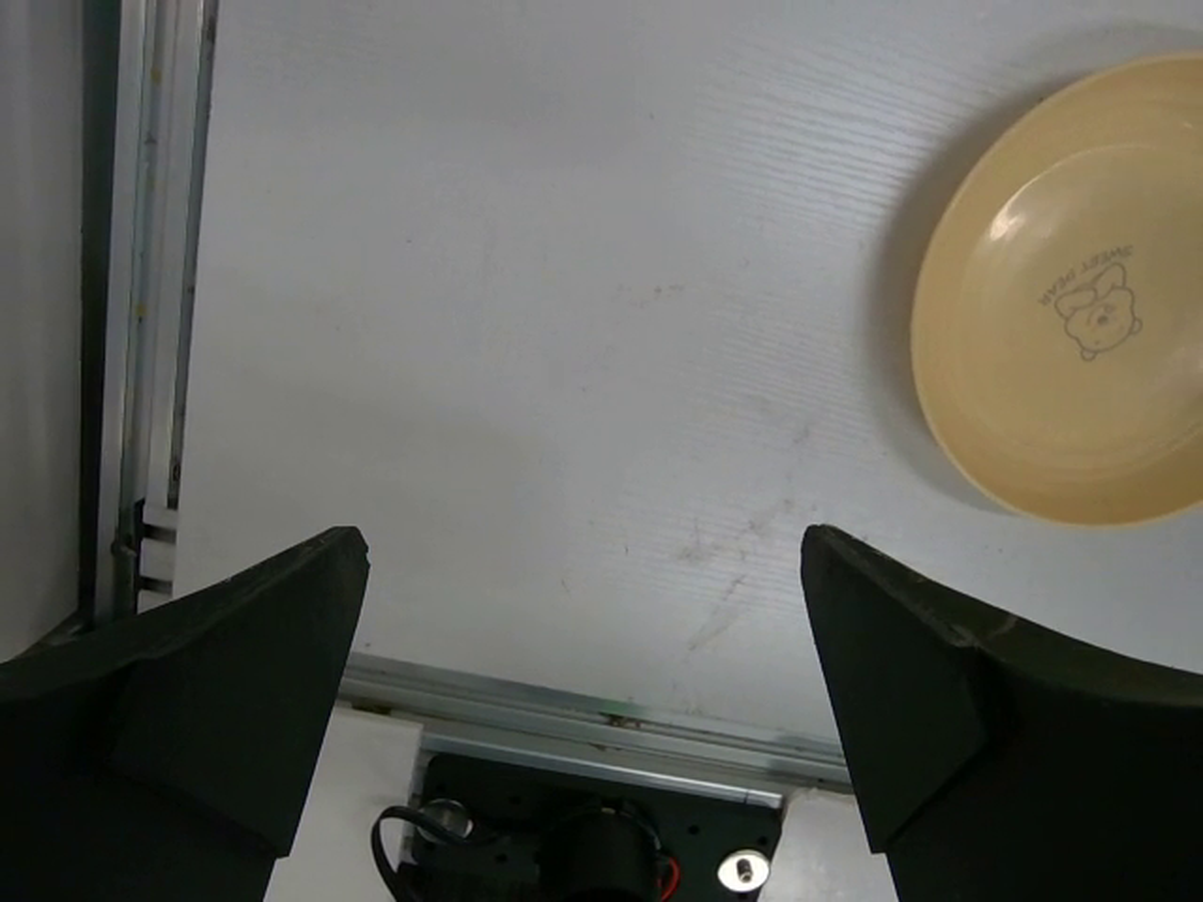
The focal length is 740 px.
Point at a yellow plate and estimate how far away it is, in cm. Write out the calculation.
Location: (1059, 320)
Edges: (1057, 94), (1057, 519)
Apparent size = 519 - 94 = 425 px
True size ~ 18.1 cm
Depth = focal length * true size / apparent size = 740 * 18.1 / 425 = 31.5 cm
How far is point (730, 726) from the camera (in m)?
0.392
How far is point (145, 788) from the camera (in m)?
0.081
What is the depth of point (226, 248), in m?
0.315
